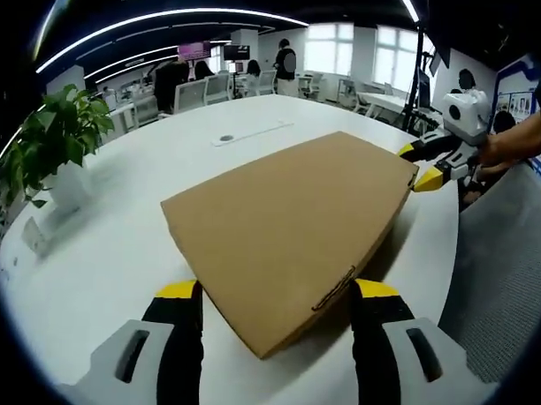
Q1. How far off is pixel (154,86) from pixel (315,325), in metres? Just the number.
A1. 2.938

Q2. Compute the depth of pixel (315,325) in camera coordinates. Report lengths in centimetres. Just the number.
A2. 15.6

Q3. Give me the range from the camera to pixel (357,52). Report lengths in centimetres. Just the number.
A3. 334.1

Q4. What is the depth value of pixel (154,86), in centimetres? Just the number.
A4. 184.1

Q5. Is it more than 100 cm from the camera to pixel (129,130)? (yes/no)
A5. yes

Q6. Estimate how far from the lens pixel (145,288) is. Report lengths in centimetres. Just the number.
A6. 17.6

